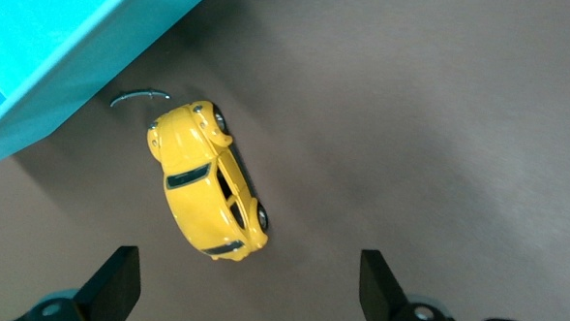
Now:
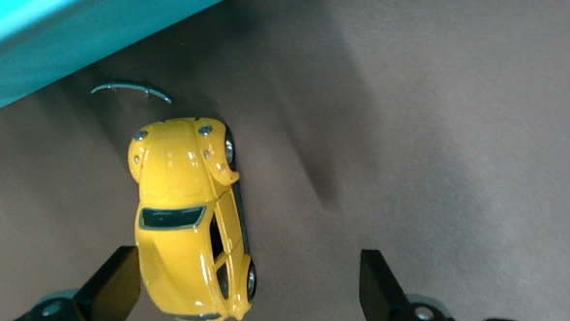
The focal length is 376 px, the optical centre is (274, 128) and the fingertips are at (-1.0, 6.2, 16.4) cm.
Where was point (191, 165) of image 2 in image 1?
[193, 136]
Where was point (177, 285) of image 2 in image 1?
[203, 226]
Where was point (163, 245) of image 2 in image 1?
[185, 197]
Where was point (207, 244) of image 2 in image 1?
[217, 188]
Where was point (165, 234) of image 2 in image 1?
[185, 188]
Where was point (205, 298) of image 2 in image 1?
[228, 231]
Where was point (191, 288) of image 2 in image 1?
[214, 226]
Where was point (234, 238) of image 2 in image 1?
[239, 184]
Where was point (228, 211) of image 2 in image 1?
[230, 165]
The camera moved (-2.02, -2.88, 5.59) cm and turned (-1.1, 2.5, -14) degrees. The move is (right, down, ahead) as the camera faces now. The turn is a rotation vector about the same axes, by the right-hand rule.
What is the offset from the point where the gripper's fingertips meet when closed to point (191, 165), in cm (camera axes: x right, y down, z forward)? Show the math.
Match in image 1: (193, 136)
Lens distortion: small
Without the rotation = (193, 136) rotated by (1.1, -2.5, 14) degrees = (177, 107)
Disparity in y = 107 - 165 = -58 px
Pixels from centre = 107 - 128 = -21 px
Depth = (focal length * move down - pixels from centre * move ahead) / disparity = (376 * (-2.88) - (-21) * 5.59) / (-58) = (-1082.88 - (-117.39)) / (-58) = -965.49 / (-58) = 16.6 cm
Right of the camera = (x - centre x) * depth / focal length = (191 - 274) * 16.6 / 376 = -3.7 cm
Down from the camera = (y - centre y) * depth / focal length = (165 - 128) * 16.6 / 376 = 1.6 cm
Offset = (right, down, depth) - fingertips = (-3.7, 1.6, 16.6) - (-1.0, 6.2, 16.4) = (-2.7, -4.6, 0.2) cm
Between the fingers? no
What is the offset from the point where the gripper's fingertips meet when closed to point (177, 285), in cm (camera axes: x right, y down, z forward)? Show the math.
Match in image 1: (203, 226)
Lens distortion: small
Without the rotation = (203, 226) rotated by (1.1, -2.5, 14) degrees = (165, 197)
Disparity in y = 197 - 285 = -88 px
Pixels from centre = 197 - 128 = 69 px
Depth = (focal length * move down - pixels from centre * move ahead) / disparity = (376 * (-2.88) - 69 * 5.59) / (-88) = (-1082.88 - 385.71) / (-88) = -1468.59 / (-88) = 16.7 cm
Right of the camera = (x - centre x) * depth / focal length = (177 - 274) * 16.7 / 376 = -4.3 cm
Down from the camera = (y - centre y) * depth / focal length = (285 - 128) * 16.7 / 376 = 7.0 cm
Offset = (right, down, depth) - fingertips = (-4.3, 7.0, 16.7) - (-1.0, 6.2, 16.4) = (-3.3, 0.8, 0.3) cm
Between the fingers? maybe
